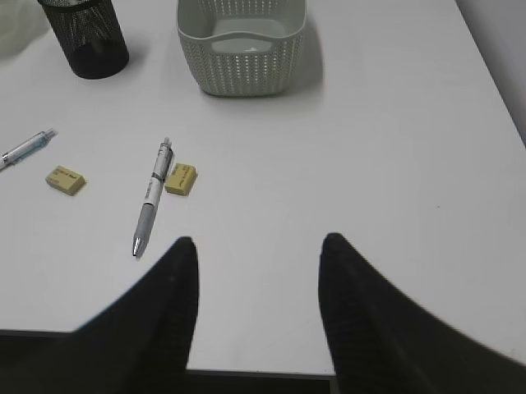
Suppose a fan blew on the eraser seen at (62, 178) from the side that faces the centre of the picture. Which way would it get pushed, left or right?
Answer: left
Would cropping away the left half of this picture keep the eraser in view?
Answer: no
